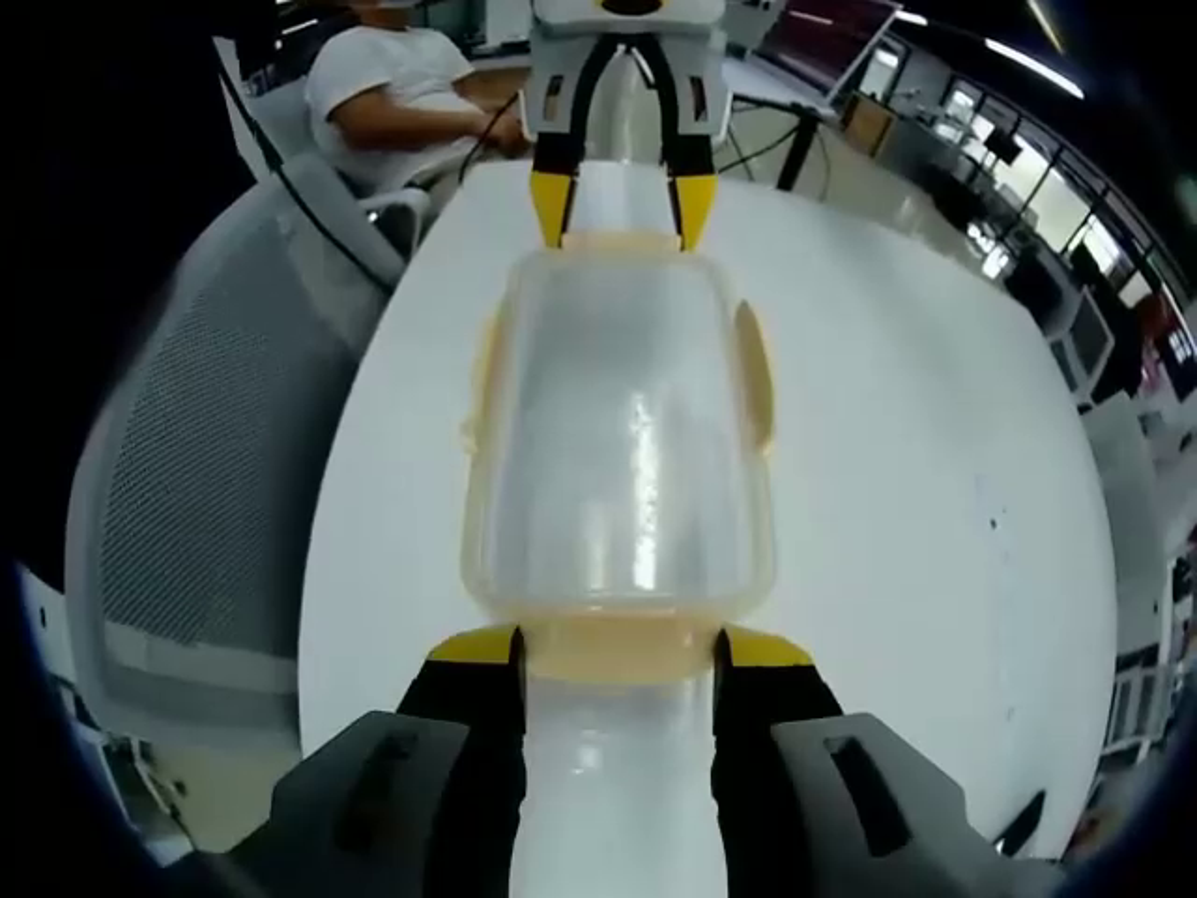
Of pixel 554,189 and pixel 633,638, pixel 633,638 is lower.
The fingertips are 9.0 cm off the work surface.
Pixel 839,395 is 0.0 cm above the work surface.
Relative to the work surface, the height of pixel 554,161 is 14.6 cm.
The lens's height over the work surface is 22.8 cm.
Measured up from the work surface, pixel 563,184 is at 13.5 cm.
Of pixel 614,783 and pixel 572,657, pixel 614,783 is lower.
